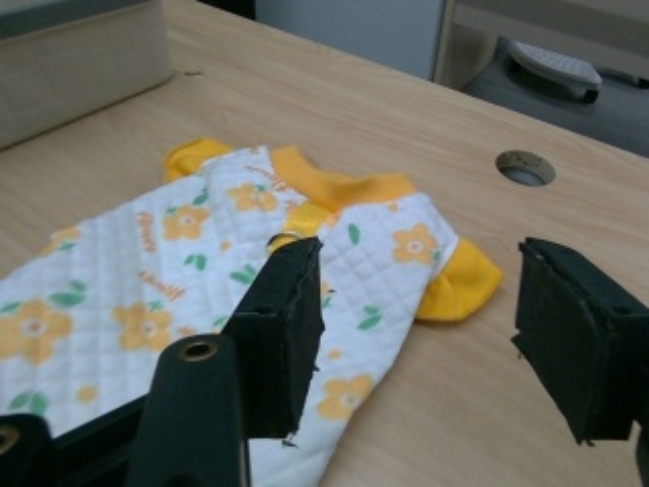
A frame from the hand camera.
Suppose the image is mirrored across its horizontal midline. Is the yellow cuff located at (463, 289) then right or left of centre?
A: right
B: left

A: right

Rotate the picture 90 degrees clockwise: which edge, bottom or top, is the yellow cuff now closer to?
A: bottom
B: top

A: bottom

Pushing the cloth located at (136, 281) from its left side in the image, would it travel toward the middle or the edge of the photo?
A: the edge
B: the middle

B: the middle

